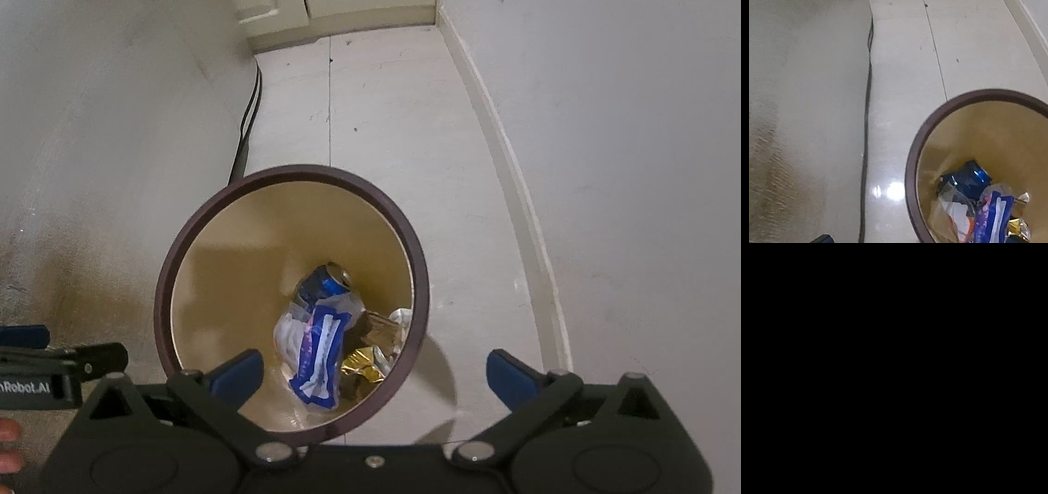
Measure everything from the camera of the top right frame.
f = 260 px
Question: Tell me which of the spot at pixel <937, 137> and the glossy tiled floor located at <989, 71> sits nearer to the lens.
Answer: The spot at pixel <937, 137>

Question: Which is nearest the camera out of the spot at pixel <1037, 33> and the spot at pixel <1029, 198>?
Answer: The spot at pixel <1029, 198>

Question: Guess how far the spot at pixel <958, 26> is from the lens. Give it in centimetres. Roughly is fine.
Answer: Approx. 78 cm

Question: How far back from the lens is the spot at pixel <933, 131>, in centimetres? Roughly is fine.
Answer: Approx. 30 cm

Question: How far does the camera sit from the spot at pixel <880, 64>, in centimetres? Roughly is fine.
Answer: Approx. 70 cm

